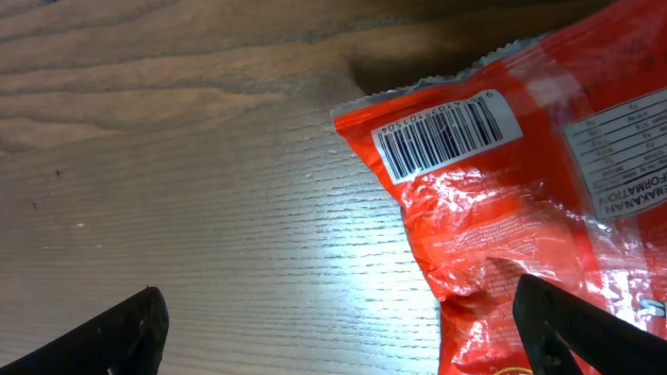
The distance between the lens and the spot at pixel [386, 130] is 0.12 m.
As the crow flies, the spot at pixel [155, 331] to the spot at pixel [180, 322] is 0.15 m.
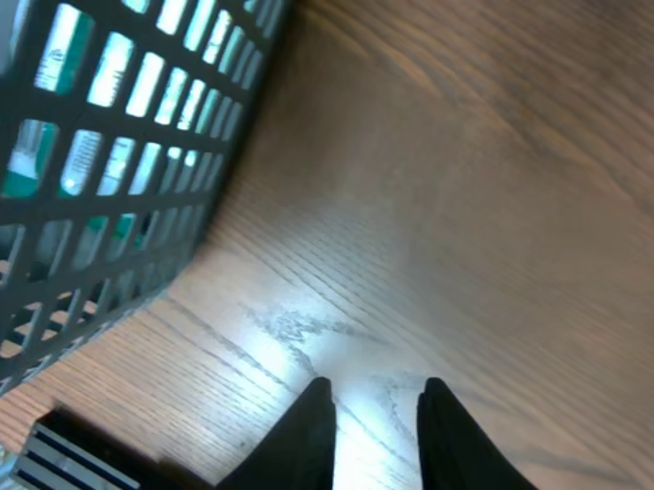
The distance between the lens and the spot at pixel [176, 444] is 0.40 m.
As the crow flies, the spot at pixel [526, 335] to the spot at pixel [304, 320] is 0.17 m.
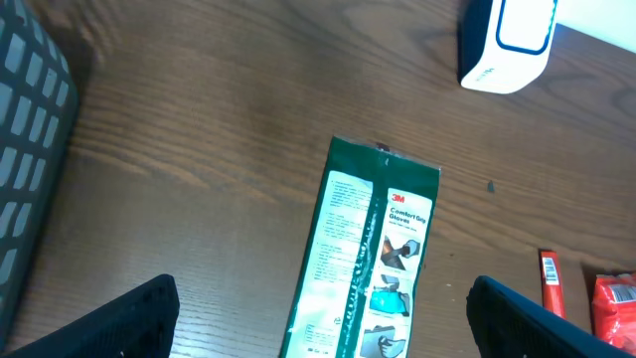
The distance between the lens and the spot at pixel [608, 309] is 0.40 m.
As the crow flies, the spot at pixel [551, 212] to the spot at pixel [555, 153] is 0.08 m.
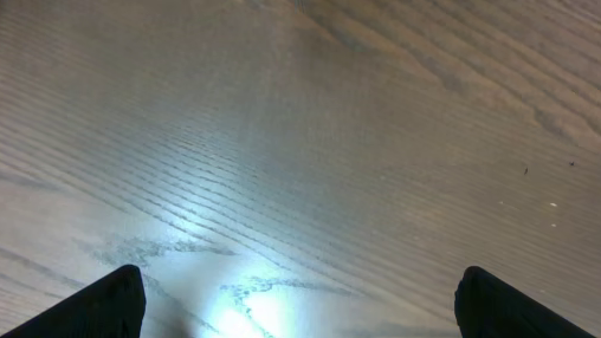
The distance between the lens and the spot at pixel [262, 69] is 0.29 m.
As the crow flies, the spot at pixel [31, 314] to the spot at pixel [192, 241] is 0.15 m.
